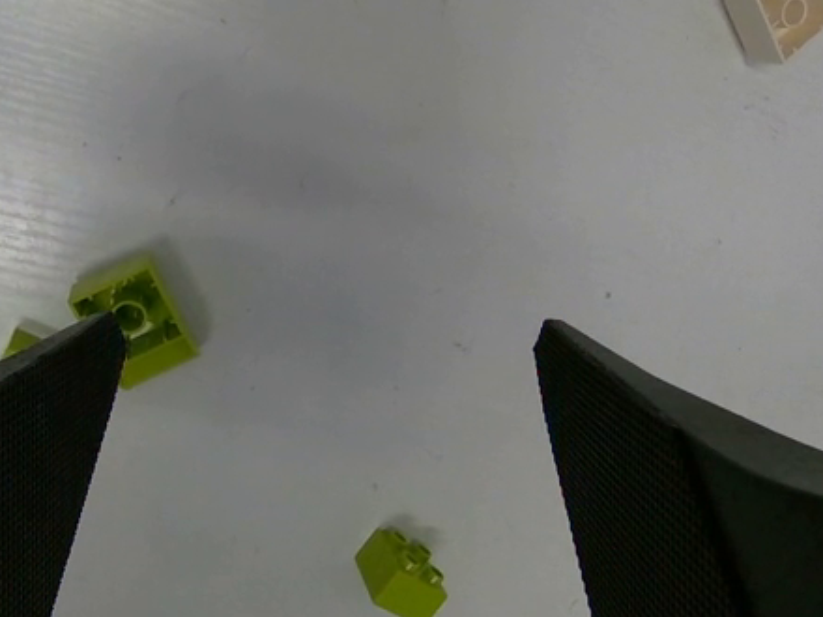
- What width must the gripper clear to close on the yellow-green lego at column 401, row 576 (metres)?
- 0.043 metres
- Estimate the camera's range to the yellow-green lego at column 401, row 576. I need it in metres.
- 0.320 metres
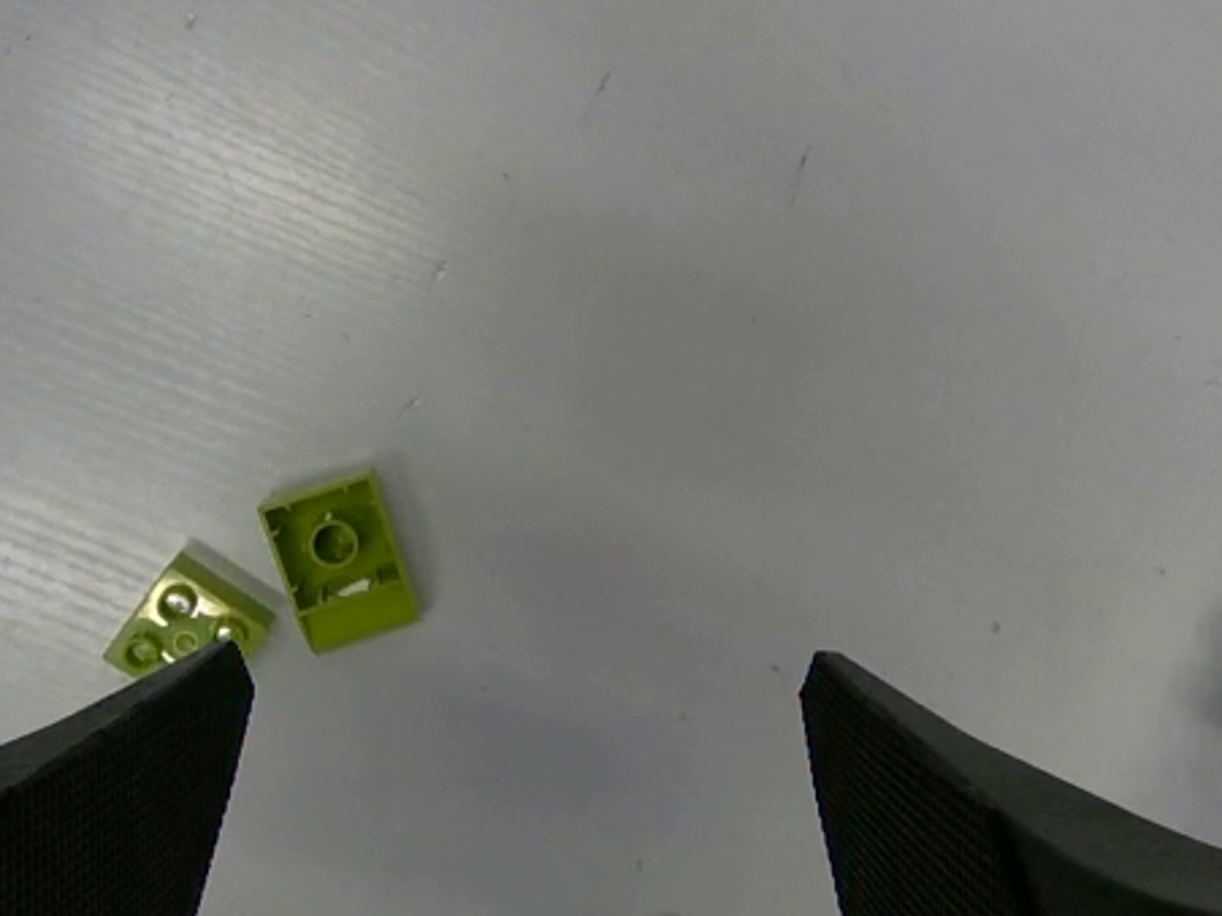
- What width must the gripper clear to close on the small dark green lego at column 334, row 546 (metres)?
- 0.032 metres
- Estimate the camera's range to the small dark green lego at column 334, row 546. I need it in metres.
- 0.294 metres
